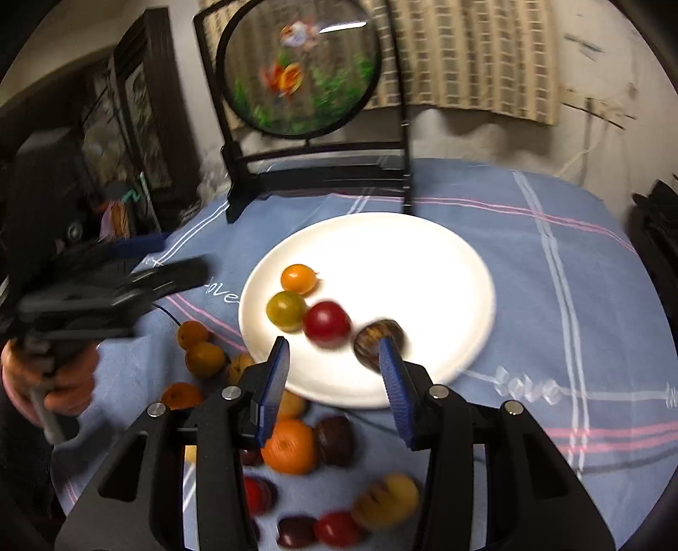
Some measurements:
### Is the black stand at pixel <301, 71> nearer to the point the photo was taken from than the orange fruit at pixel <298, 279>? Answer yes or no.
No.

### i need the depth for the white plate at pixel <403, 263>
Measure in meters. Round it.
0.30

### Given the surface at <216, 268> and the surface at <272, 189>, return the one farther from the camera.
surface at <272, 189>

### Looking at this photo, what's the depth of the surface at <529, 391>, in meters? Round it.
0.16

